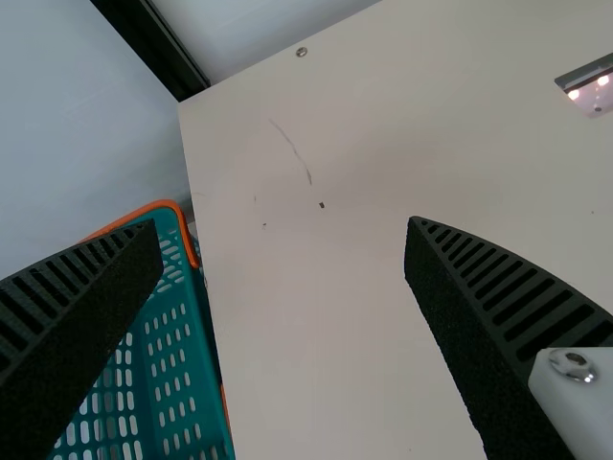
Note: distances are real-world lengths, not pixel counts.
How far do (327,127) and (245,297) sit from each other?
186mm

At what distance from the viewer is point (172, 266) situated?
0.569 meters

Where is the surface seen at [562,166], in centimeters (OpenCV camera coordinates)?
(20.3, -4.6, 29.4)

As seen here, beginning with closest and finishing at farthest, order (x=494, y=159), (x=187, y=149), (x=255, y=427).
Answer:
(x=255, y=427) < (x=494, y=159) < (x=187, y=149)

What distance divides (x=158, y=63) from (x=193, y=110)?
2.48 inches

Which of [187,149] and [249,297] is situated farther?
[187,149]

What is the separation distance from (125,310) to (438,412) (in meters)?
0.229

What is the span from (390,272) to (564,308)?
227mm

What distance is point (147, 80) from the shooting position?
478 mm

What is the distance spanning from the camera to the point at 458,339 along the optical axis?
0.091 metres

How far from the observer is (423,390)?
262mm

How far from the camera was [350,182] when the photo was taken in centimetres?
34.7

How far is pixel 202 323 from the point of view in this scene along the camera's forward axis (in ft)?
1.169

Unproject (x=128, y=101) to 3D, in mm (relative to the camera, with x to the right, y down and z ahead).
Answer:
(-237, -164, 494)

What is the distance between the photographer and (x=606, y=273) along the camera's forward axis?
0.256 m

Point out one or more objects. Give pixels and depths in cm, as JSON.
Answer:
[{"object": "basket", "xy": [173, 384], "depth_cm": 56.1}]

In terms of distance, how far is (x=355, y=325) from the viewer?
0.965ft

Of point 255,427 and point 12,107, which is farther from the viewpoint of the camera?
point 12,107
